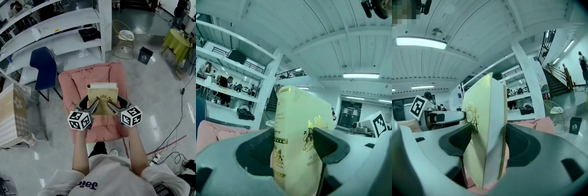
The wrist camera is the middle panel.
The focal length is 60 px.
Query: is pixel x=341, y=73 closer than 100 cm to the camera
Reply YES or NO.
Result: NO
